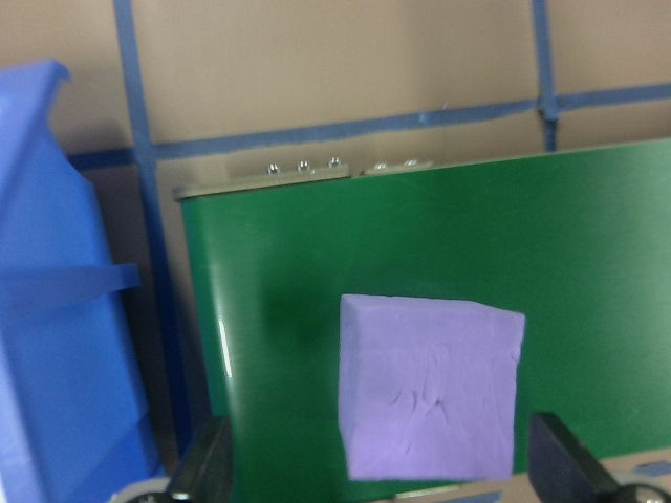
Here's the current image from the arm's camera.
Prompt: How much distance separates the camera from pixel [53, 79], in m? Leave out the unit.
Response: 0.228

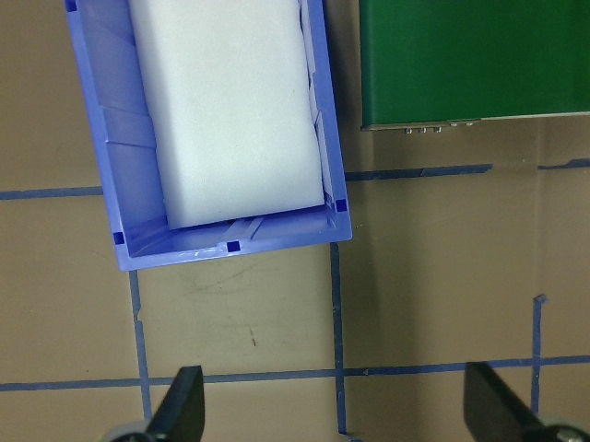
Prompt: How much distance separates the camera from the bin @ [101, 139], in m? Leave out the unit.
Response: 0.359

